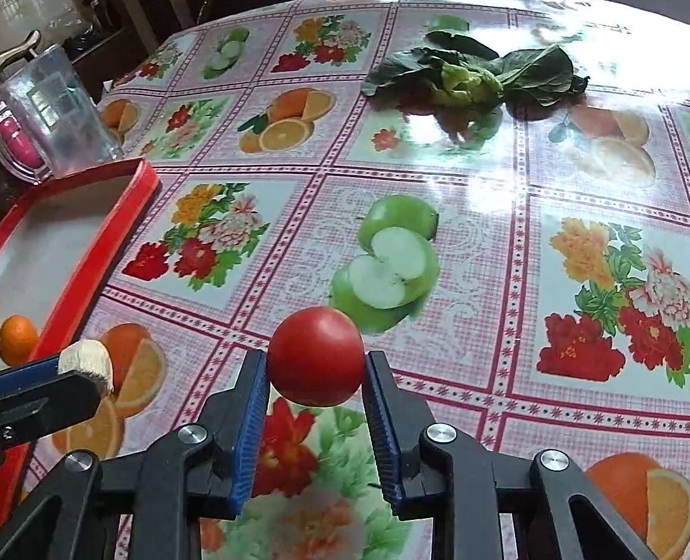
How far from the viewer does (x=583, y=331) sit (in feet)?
0.47

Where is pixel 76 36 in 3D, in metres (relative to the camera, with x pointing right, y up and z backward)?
(-0.977, 0.902, -0.952)

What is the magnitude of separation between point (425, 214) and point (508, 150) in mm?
78

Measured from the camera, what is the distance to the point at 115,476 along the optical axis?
0.06 meters

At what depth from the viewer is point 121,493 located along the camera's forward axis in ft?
0.20

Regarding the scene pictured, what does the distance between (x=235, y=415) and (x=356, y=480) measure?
0.223 feet

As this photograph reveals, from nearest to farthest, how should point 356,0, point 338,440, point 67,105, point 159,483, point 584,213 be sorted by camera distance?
point 159,483 → point 338,440 → point 584,213 → point 67,105 → point 356,0

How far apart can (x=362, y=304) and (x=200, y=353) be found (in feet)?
0.27

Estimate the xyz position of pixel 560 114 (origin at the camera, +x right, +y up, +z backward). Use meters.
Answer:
(0.156, 0.113, -0.225)

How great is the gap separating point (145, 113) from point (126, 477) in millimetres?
431

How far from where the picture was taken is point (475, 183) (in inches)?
8.21

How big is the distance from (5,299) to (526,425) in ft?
1.26

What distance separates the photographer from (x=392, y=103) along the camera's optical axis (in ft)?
0.90

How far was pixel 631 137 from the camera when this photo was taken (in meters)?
0.20

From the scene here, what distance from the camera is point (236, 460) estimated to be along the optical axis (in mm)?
73

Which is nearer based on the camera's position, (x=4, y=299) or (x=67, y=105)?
(x=4, y=299)

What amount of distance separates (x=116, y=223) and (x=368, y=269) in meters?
0.17

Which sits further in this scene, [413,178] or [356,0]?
[356,0]

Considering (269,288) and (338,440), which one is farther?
(269,288)

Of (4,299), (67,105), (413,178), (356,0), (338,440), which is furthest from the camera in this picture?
(356,0)

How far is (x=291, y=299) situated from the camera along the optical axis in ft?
0.61

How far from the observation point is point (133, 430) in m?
0.16

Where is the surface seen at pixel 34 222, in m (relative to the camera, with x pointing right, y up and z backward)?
(-0.321, 0.056, -0.302)
